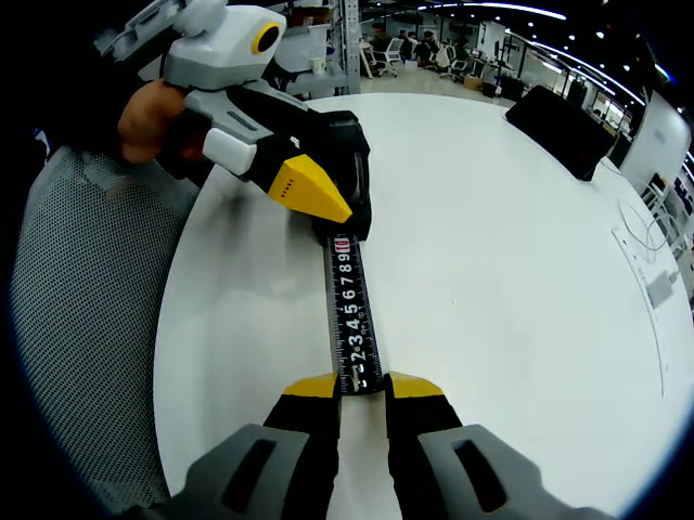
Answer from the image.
Operator: Which of the two, point column 475, row 129 or the blade at column 349, row 313, is further from the camera?
Robot: point column 475, row 129
Operator: Which of the two, point column 399, row 274 or point column 383, row 106, is further from the camera?
Robot: point column 383, row 106
Operator: Ranking point column 498, row 341 and point column 444, row 261 by distance from the camera, which comes out farther?
Robot: point column 444, row 261
Operator: What's the spatial distance between point column 383, row 106 and the blade at column 349, row 313? Roughly is fine. Say it as you would aloud.
Robot: thirty-nine centimetres
Operator: Guess how far point column 318, row 320 is from the lens. Roughly is fine. Say it as you would aloud.
Robot: fifteen centimetres
Operator: How far apart are point column 399, row 274 and point column 475, row 129 in real space, point to point? Roughly is fine. Say it as you would aloud.
Robot: thirty-three centimetres
Operator: Need depth of point column 166, row 320 from the camera. Roughly is fine. Say it as you would aloud.
Robot: fifteen centimetres
